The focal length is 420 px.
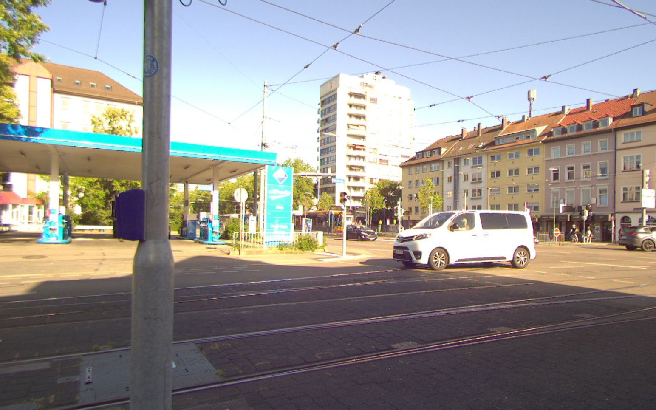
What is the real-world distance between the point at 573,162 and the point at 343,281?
60759mm

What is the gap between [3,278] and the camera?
1036 cm

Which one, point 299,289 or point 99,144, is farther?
point 99,144

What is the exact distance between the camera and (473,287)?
28.4 ft

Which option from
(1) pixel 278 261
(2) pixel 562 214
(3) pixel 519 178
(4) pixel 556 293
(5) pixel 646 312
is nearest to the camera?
(5) pixel 646 312

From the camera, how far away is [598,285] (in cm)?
946

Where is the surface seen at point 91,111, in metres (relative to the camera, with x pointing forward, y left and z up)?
(51.04, 28.35, 10.67)

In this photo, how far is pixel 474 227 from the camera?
13.4 meters

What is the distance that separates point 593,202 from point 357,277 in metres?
58.1

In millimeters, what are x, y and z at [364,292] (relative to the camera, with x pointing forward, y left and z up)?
(8137, -708, -1642)

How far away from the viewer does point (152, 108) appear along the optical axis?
1.61m

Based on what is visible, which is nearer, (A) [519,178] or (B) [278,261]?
(B) [278,261]

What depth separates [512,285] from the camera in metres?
9.25

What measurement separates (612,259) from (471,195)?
198ft

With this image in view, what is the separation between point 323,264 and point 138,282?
6.03 meters

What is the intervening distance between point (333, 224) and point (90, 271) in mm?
45061

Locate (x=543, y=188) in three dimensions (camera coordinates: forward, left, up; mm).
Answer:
(62860, -32656, 2337)

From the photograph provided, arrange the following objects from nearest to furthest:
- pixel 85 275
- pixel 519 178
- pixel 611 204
pixel 85 275 → pixel 611 204 → pixel 519 178

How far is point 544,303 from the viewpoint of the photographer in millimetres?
7132

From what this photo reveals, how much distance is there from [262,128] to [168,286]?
83.5 feet

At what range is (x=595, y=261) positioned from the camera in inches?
593

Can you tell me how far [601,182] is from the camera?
5565 cm

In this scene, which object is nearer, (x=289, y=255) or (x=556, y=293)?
(x=556, y=293)
